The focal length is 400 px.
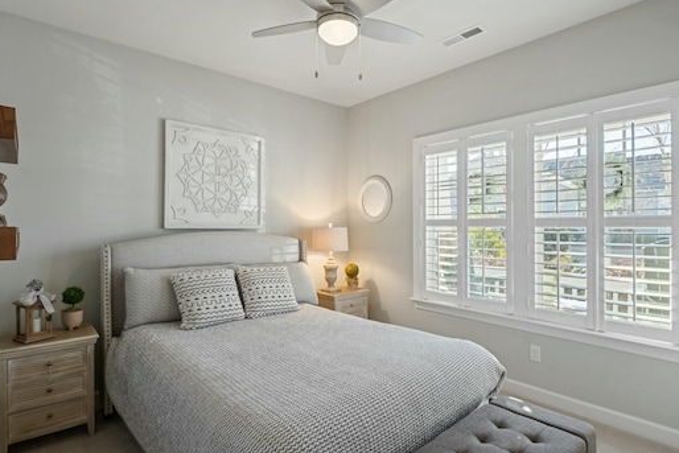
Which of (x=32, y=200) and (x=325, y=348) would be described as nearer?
(x=325, y=348)

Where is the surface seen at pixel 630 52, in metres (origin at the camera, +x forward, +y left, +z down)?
(2.61, -1.89, -1.13)

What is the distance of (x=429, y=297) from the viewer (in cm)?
379

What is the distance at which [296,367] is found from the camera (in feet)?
6.29

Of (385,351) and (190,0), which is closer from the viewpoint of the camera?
(385,351)

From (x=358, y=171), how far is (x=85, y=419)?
328 centimetres

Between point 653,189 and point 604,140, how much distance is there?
0.44m

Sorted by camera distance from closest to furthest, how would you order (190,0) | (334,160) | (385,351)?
(385,351) < (190,0) < (334,160)

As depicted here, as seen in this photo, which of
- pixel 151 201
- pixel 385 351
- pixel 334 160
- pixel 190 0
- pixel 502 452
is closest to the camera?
pixel 502 452

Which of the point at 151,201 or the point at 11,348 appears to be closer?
the point at 11,348

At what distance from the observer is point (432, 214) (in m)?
3.78

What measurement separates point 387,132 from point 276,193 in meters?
1.32

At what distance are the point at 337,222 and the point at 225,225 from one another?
1.37 meters

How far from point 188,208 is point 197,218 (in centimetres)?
12

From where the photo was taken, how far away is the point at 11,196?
105 inches

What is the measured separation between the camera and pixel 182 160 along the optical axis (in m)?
3.38

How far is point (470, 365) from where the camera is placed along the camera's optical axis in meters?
2.08

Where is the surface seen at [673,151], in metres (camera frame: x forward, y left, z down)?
(2.42, -2.02, -0.45)

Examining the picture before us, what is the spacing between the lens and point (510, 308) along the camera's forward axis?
10.5 feet

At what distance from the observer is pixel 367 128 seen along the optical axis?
4.44 metres

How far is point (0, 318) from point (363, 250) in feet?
10.2

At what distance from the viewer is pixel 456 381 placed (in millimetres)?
1924

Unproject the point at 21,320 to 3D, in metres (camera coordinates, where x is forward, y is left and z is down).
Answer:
(2.49, 1.99, 0.59)
